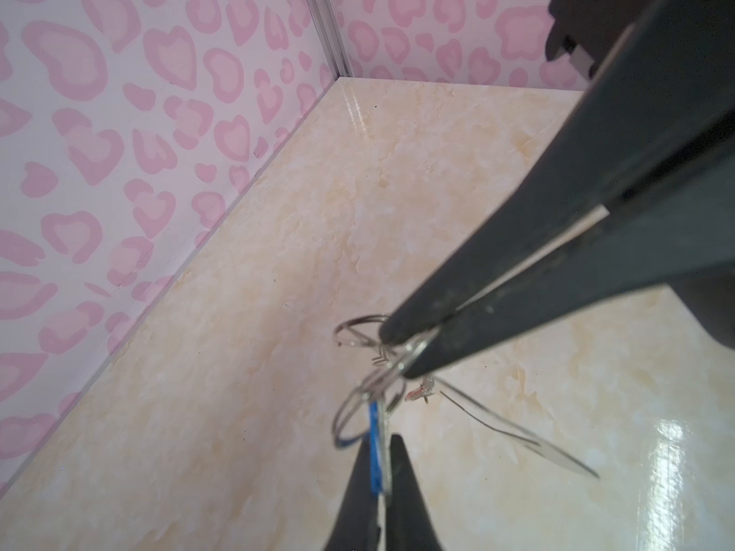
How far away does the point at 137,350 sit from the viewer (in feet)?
1.49

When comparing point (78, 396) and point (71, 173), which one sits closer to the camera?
point (71, 173)

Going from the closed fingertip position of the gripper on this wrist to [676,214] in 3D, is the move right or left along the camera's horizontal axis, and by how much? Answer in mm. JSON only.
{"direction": "right", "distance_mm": 36}

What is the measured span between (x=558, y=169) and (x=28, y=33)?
1.756 ft

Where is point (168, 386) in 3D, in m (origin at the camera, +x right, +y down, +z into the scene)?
(-0.255, 0.133, 0.408)

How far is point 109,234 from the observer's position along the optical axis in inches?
17.54

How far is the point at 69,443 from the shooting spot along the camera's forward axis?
1.346 ft

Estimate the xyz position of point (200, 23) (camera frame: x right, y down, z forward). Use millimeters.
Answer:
(-244, -346, 462)

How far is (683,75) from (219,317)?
0.48 metres

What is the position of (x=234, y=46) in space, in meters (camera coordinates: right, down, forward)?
(-0.214, -0.349, 0.511)

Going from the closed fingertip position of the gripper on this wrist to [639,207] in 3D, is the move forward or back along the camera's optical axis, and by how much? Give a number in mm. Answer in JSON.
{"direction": "back", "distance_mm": 55}

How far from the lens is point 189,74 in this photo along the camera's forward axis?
469 mm

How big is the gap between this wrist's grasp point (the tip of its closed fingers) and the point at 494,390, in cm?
24.2

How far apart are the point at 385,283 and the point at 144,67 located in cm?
42.0

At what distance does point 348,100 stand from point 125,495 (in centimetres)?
65.3

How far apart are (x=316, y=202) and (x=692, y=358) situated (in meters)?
0.47

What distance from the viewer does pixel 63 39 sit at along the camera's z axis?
0.36m

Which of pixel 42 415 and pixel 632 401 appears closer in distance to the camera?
pixel 632 401

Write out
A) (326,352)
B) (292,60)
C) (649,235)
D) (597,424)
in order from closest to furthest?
(649,235)
(597,424)
(326,352)
(292,60)

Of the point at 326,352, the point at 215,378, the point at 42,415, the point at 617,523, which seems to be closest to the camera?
the point at 617,523

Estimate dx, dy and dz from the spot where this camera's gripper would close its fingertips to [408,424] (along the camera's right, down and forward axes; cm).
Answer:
(3.8, 8.7, 21.0)

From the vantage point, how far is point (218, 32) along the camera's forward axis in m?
0.48

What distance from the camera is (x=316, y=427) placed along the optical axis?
0.33 m

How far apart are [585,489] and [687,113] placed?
30.7cm

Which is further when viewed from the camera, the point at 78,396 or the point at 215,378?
the point at 78,396

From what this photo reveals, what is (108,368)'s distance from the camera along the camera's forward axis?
1.486ft

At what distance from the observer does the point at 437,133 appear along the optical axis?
0.49 m
